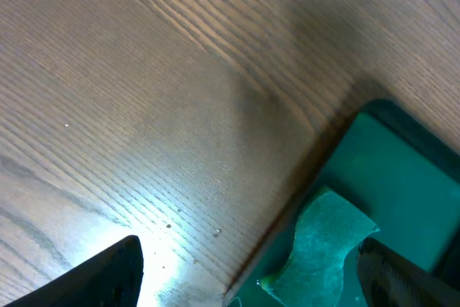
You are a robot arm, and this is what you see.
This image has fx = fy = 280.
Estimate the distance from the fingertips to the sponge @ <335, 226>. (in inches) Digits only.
7.3
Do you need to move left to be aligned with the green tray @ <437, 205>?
no
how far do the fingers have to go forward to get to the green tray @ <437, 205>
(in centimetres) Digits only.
17.6
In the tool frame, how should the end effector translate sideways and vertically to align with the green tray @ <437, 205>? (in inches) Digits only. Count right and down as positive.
[8.1, 4.4]
